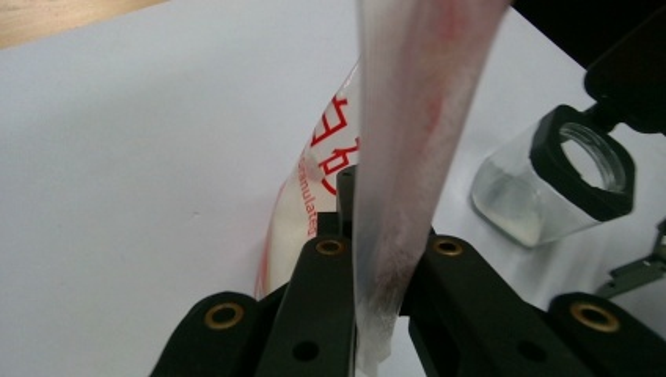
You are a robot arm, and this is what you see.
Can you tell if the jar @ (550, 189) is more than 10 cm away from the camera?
Yes
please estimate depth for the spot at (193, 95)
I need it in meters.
0.247 m from the camera.
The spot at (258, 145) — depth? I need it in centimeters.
The spot at (258, 145) sits about 24.7 cm away.
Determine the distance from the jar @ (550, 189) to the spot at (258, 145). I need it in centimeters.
The distance is about 20.6 cm.
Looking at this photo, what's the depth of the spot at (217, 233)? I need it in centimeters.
21.0 cm.
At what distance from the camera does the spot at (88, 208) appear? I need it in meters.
0.192 m, roughly.
